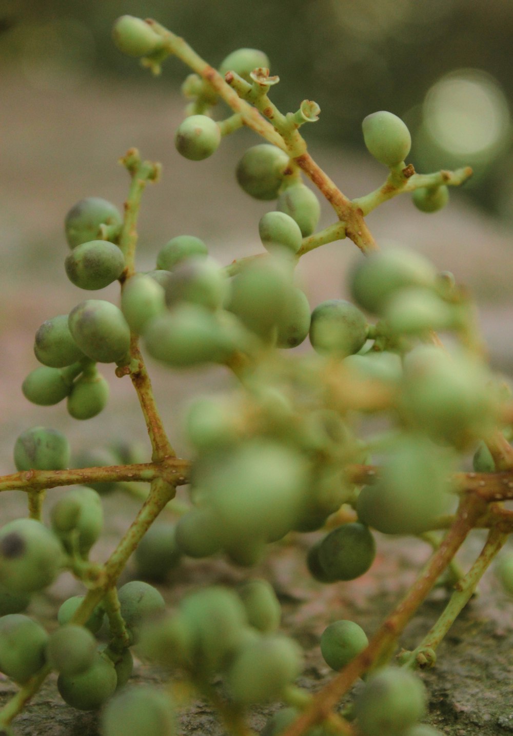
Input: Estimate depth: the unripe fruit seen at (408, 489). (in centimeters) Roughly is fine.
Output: Approx. 12 centimeters.
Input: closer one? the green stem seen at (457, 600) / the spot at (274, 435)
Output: The spot at (274, 435).
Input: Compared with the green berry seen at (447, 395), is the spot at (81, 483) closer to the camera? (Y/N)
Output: N.
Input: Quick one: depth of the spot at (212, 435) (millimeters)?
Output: Approx. 125 millimeters.
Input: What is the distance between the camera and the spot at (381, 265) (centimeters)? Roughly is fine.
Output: Approx. 14 centimeters.
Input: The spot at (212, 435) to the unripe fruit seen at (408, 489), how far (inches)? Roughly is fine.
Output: Approx. 1 inch.
